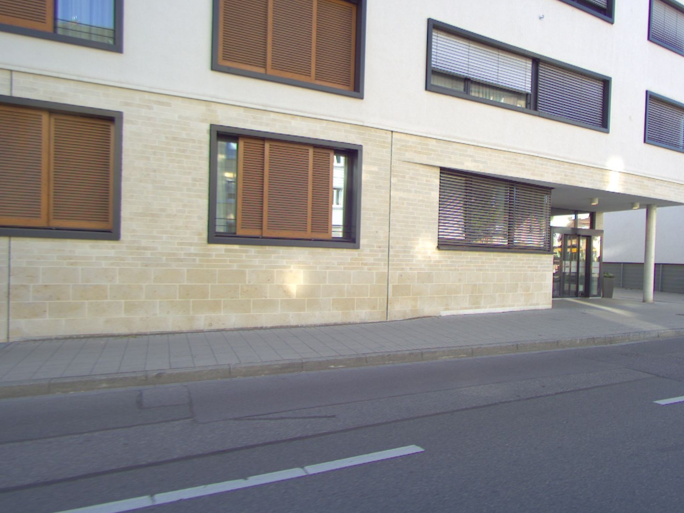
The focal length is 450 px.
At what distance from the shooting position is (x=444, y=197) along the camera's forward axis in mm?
10748

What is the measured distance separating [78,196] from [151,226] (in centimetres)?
123

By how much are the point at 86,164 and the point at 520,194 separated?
10.1 metres

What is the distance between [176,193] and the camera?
801cm

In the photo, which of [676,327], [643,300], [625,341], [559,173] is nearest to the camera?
[625,341]

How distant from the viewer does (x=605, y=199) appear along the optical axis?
15104mm

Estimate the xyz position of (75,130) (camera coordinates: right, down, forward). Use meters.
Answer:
(-4.43, -2.01, 7.71)

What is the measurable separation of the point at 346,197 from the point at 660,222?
776 inches

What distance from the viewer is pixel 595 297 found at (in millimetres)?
15582

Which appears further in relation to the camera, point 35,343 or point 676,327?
point 676,327

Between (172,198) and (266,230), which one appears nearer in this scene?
(172,198)

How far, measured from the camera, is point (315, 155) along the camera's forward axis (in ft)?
30.4

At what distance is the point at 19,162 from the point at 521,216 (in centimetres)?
1105

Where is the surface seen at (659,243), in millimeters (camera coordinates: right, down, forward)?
(15802, -635, 21413)

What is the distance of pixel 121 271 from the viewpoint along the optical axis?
7750mm

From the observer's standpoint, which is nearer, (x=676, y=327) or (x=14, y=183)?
(x=14, y=183)

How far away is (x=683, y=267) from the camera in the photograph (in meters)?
20.2

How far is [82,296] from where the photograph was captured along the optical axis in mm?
7565

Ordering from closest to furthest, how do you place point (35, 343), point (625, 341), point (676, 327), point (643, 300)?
point (35, 343)
point (625, 341)
point (676, 327)
point (643, 300)

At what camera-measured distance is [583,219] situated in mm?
18466

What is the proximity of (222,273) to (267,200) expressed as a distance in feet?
5.28

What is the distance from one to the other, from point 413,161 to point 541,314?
496cm

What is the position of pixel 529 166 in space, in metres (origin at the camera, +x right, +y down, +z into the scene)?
(4.86, -2.24, 11.34)
